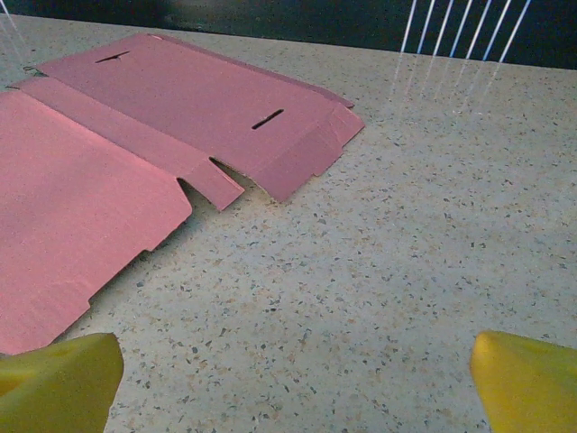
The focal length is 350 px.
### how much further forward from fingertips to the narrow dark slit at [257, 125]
~20.6 cm

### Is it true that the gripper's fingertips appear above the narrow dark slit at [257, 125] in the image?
no

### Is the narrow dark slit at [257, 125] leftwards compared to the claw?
yes

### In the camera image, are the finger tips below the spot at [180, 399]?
no

